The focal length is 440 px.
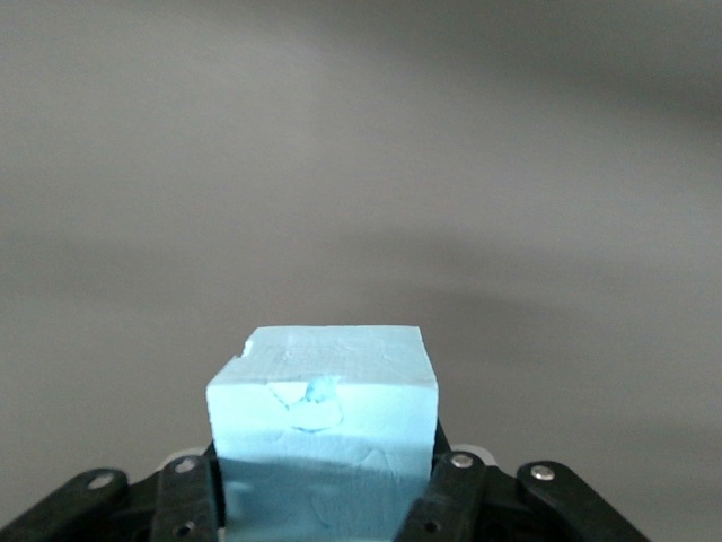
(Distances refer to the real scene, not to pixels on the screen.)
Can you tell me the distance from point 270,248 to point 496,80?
28.2 cm

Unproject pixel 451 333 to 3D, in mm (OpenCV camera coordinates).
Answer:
(98, 65, 493)

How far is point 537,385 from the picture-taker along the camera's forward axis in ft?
1.680

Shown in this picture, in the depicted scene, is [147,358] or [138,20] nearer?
[138,20]

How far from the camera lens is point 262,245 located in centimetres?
46.5

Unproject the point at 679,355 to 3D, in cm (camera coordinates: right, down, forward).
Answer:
(36.4, 9.2, 50.1)

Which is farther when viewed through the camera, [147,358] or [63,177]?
[147,358]

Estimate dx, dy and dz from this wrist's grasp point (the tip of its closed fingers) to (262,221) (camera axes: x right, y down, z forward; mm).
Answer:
(-97, -119, 293)

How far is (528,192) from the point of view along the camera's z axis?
0.450 m

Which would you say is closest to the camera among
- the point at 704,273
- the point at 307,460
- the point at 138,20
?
the point at 307,460

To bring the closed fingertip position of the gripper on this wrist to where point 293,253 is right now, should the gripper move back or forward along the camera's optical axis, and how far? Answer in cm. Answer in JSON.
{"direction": "forward", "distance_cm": 30.3}

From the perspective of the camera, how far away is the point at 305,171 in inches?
17.46

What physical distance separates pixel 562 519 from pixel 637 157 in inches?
17.85

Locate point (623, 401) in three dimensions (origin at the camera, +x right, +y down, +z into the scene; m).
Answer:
(0.309, 0.150, 0.518)

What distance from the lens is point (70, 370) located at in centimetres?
50.6

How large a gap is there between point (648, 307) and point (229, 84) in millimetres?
503

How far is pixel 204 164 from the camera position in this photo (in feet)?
1.448

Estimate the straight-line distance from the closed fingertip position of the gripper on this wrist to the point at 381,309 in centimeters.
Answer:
32.3

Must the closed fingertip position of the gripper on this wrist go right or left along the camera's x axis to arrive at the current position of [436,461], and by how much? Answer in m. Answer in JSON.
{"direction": "right", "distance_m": 0.030}

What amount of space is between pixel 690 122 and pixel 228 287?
19.79 inches

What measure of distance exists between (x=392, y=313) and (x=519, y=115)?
241 mm

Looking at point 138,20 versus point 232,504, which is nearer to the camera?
point 232,504

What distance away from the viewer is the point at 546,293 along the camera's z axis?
1.576ft

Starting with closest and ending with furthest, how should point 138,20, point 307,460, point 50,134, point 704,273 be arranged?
point 307,460 < point 138,20 < point 50,134 < point 704,273

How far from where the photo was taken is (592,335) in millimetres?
495

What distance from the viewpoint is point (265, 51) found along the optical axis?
0.412 m

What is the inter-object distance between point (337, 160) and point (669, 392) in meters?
0.471
